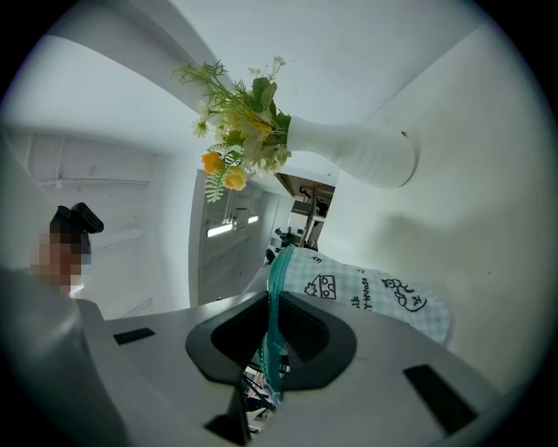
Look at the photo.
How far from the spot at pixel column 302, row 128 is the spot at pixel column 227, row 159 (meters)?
Approx. 0.115 meters.
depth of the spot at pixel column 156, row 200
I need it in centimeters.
Approx. 149.0 centimeters.
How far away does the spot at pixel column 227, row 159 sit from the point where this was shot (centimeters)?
Approx. 15.3 centimeters.
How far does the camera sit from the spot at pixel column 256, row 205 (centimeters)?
Approx. 464.1 centimeters.
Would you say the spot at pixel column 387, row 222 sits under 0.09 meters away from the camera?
No.
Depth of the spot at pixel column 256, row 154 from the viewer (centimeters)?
Approx. 16.5 centimeters.
